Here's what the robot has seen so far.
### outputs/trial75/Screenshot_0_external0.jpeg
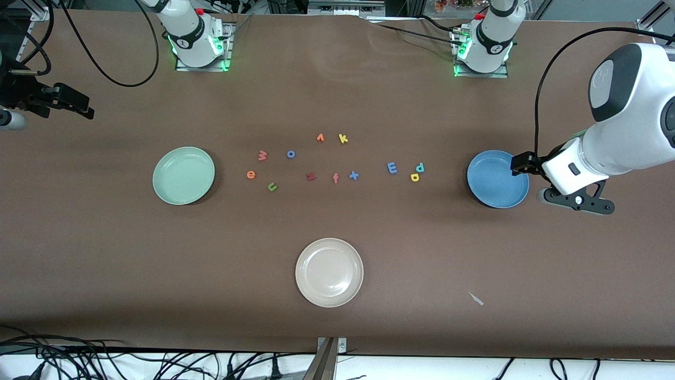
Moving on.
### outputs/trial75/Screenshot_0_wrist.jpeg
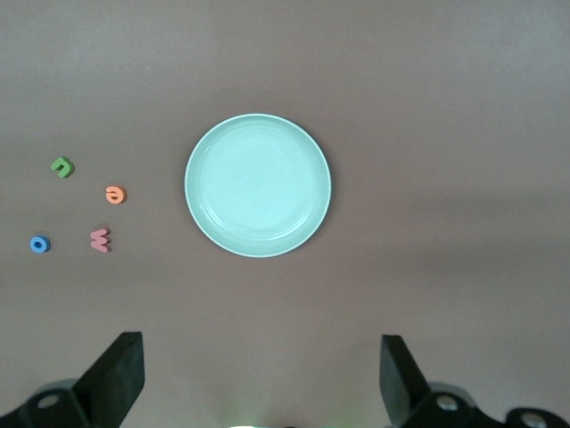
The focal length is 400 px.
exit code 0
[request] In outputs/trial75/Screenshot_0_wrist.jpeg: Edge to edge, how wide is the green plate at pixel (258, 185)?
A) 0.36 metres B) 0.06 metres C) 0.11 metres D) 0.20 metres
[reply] D
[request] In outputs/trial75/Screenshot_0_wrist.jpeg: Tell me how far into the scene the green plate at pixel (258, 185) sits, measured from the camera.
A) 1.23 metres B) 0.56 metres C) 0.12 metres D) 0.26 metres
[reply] B
